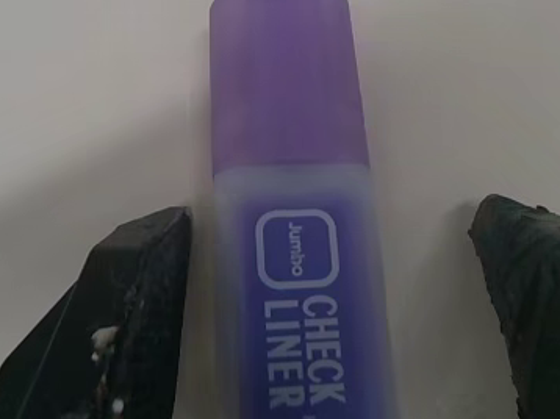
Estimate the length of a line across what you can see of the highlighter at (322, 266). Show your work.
Real span: about 2.5 cm
Edge pixels: (215, 270), (383, 264)
Span in the image = sqrt((383 - 215)^2 + (270 - 264)^2) = 168 px
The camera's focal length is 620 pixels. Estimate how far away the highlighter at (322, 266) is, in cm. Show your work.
Depth = focal length * real span / span in the image = 620 * 2.5 / 168 = 9.2 cm
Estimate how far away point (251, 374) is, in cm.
8.3
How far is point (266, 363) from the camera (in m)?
0.083
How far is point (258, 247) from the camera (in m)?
0.091
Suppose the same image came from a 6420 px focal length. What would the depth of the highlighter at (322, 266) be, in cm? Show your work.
Depth = focal length * real span / span in the image = 6420 * 2.5 / 168 = 95.5 cm
